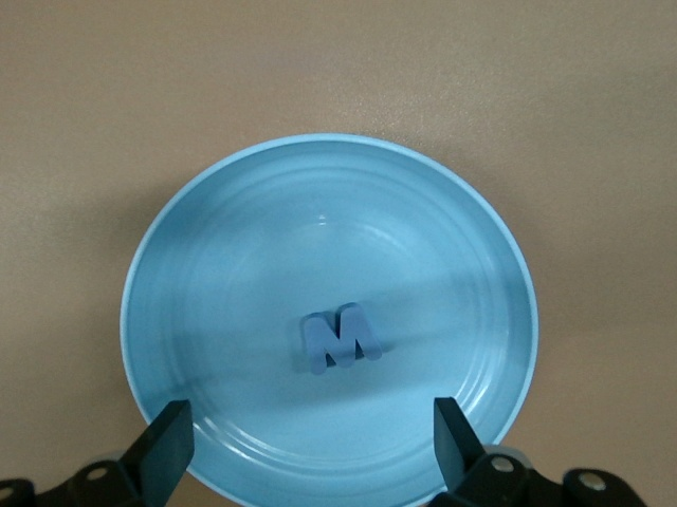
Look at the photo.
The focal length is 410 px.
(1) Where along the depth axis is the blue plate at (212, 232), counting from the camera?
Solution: About 19.7 cm
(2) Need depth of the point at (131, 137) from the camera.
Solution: About 19.8 cm
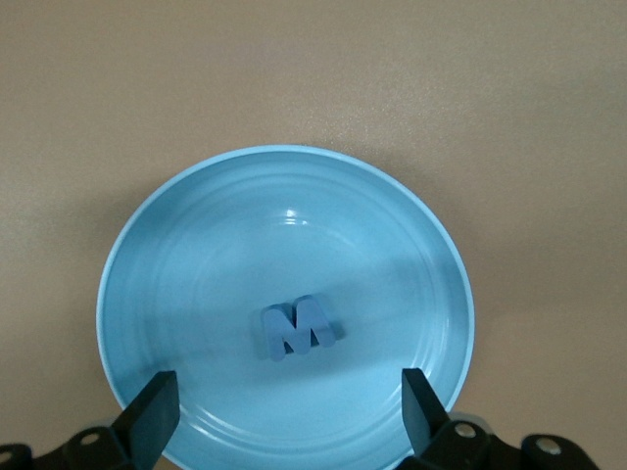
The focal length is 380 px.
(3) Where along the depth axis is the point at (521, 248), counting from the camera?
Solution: About 21.3 cm
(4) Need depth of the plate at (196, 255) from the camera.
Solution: About 20.8 cm
